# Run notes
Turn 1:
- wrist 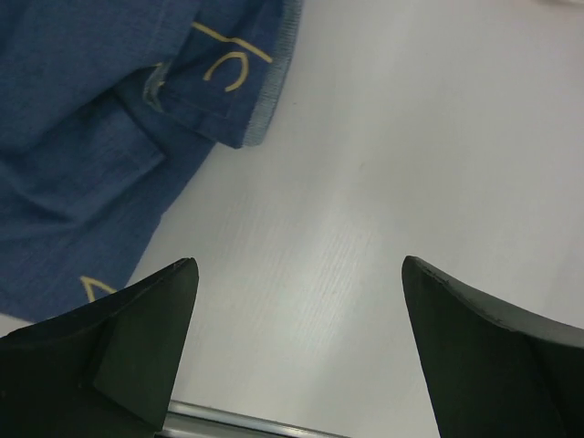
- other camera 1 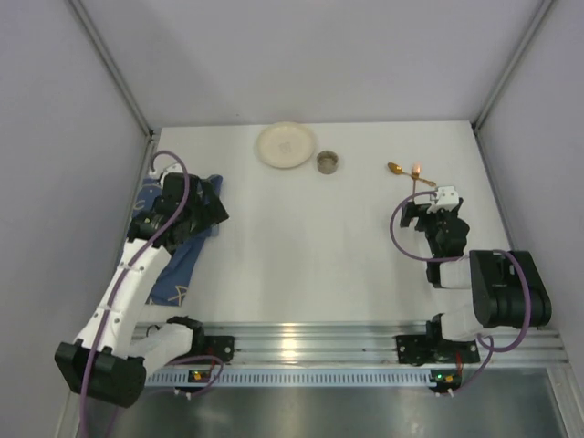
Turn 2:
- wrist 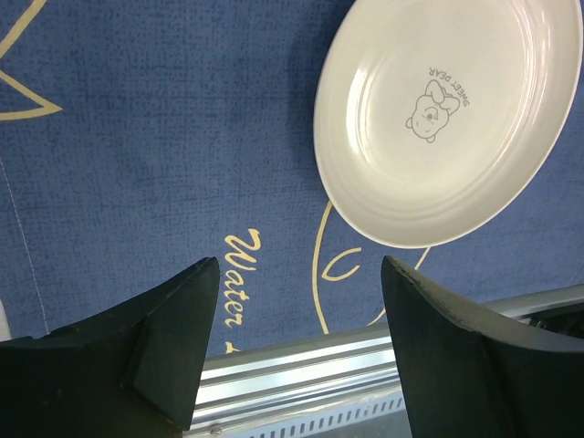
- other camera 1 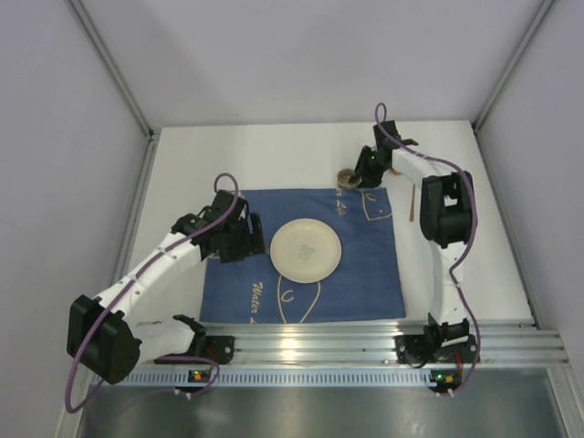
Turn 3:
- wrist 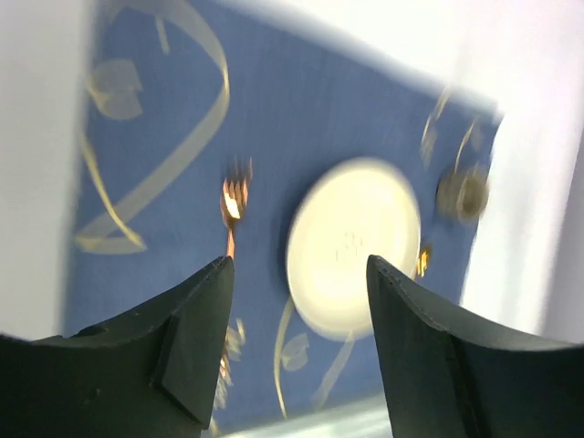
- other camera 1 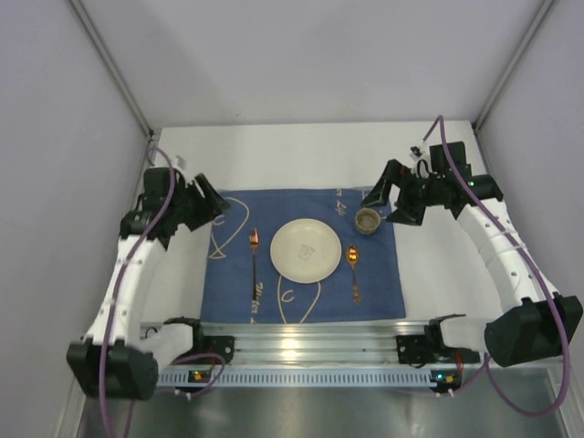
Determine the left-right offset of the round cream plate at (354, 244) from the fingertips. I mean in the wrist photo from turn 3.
Right by 6.7 centimetres.
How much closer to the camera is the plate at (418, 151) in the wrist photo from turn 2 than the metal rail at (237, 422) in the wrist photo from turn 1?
9.5 centimetres.
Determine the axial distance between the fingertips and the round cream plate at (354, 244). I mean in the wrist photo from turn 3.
17.2 centimetres.
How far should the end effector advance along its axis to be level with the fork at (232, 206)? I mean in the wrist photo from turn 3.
14.8 centimetres.
